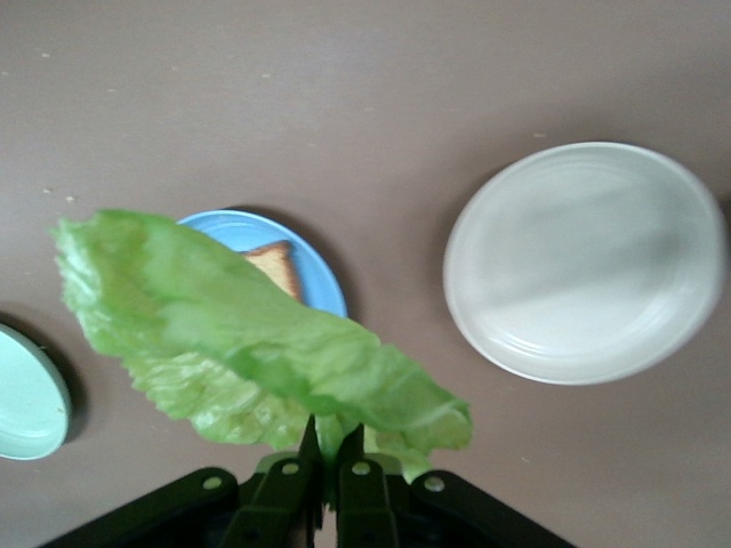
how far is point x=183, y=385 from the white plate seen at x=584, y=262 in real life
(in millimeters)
326 mm
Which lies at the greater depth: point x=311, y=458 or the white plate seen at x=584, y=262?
The white plate seen at x=584, y=262
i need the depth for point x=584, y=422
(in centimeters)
43 cm
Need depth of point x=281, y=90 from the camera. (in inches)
14 in
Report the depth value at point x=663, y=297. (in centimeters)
35 cm
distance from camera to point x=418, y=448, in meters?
0.14 m
